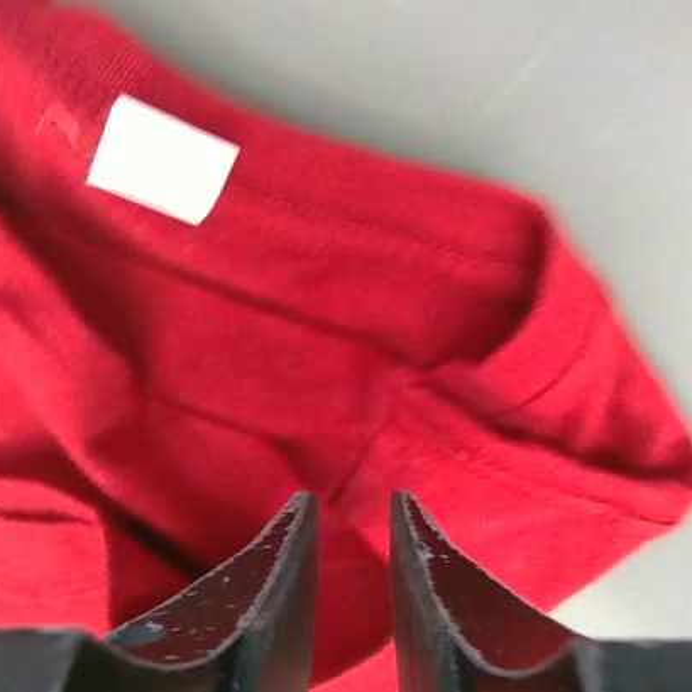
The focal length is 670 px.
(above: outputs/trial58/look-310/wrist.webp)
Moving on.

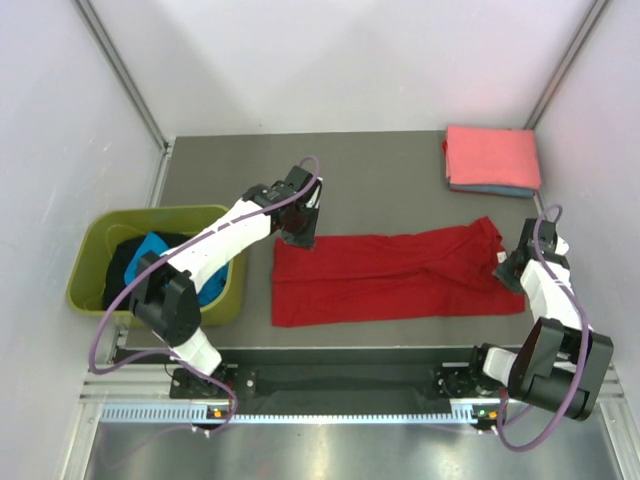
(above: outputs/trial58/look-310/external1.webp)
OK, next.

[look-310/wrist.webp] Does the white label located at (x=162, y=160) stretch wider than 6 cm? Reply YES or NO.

NO

